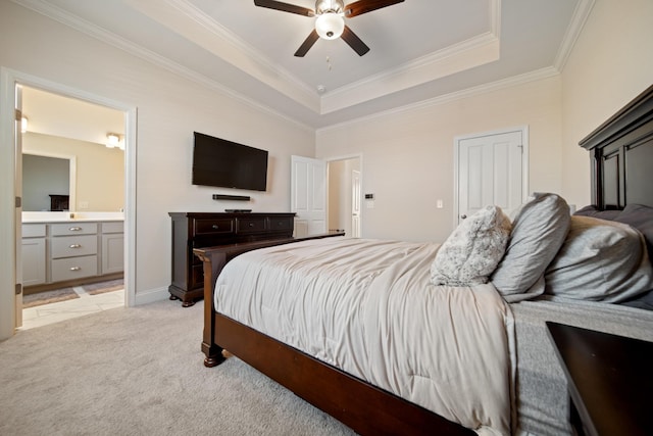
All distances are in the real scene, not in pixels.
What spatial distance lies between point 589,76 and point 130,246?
4.65m

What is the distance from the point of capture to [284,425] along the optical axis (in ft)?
3.79

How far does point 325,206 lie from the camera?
16.2ft

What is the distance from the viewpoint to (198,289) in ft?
8.77

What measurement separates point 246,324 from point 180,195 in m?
2.28

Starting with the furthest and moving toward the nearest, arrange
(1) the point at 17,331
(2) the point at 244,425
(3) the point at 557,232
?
(1) the point at 17,331 > (2) the point at 244,425 > (3) the point at 557,232

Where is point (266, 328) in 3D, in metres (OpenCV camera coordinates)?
(-0.32, 0.58, 1.28)

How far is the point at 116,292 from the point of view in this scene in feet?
10.3

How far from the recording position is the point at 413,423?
871 millimetres

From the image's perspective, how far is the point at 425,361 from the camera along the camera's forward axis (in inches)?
32.4

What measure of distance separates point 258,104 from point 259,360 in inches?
145

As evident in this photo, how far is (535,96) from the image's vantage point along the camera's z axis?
3010mm

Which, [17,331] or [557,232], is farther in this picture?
[17,331]

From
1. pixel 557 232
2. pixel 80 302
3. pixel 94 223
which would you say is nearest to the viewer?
pixel 557 232

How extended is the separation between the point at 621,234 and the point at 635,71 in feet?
4.91

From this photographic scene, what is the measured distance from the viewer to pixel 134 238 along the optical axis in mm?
2580

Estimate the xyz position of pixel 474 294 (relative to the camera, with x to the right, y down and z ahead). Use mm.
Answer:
(538, 277, 878)

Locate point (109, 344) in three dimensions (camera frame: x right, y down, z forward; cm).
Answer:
(-164, 96, 183)

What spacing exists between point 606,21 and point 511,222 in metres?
2.03

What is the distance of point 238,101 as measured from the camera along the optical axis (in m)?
3.59

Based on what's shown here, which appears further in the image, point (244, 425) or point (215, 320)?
point (215, 320)

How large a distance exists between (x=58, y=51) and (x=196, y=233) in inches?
77.9

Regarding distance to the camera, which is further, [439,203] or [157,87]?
[439,203]
